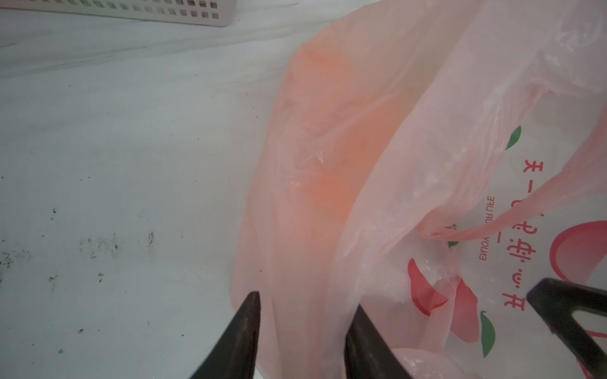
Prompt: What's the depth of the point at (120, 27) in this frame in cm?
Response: 22.1 centimetres

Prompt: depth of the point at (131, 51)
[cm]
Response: 21.8 centimetres

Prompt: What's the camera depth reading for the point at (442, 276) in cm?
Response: 22.2 centimetres

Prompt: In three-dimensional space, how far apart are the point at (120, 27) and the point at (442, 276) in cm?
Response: 41.5 centimetres

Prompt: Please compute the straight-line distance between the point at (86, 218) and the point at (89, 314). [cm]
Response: 6.9 centimetres

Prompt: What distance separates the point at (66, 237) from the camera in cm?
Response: 16.8 centimetres

